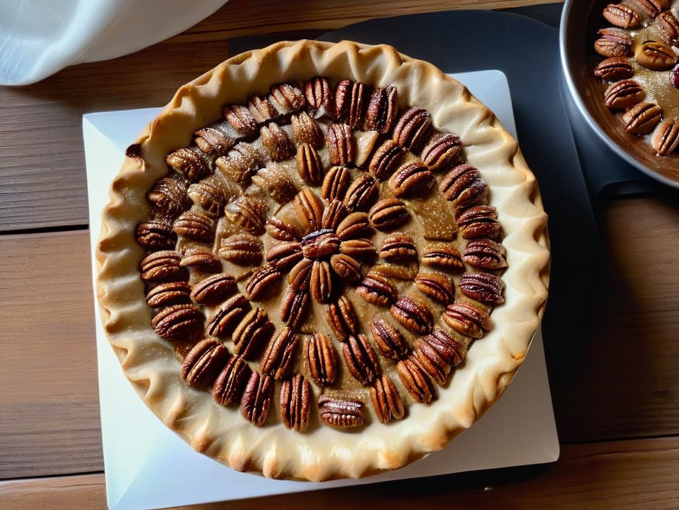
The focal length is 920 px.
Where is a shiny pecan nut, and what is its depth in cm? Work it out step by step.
Pixel: (295, 402)
Edges: (295, 429), (296, 373)
Size in the image = √((296 - 295)² + (429 - 373)²) = 56 px
True size ≈ 3.2 cm
Depth = focal length × true size / size in the image = 920 × 3.2 / 56 = 52.6 cm
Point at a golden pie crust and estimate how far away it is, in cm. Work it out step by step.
Pixel: (323, 438)
Edges: (140, 394), (517, 146)
Size in the image = √((517 - 140)² + (394 - 146)²) = 451 px
True size ≈ 25.7 cm
Depth = focal length × true size / size in the image = 920 × 25.7 / 451 = 52.4 cm
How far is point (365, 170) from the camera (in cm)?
54.9
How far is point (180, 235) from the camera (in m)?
0.541
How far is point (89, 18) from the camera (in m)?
0.594
